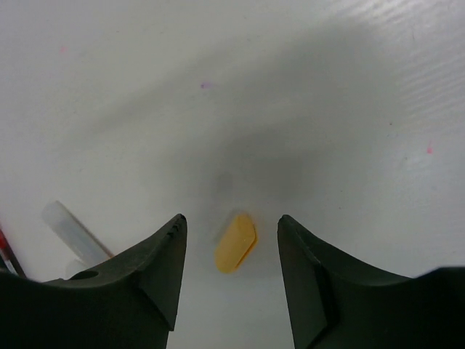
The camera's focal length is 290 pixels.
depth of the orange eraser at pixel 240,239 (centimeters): 19.7
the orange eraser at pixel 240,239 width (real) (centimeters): 2.2
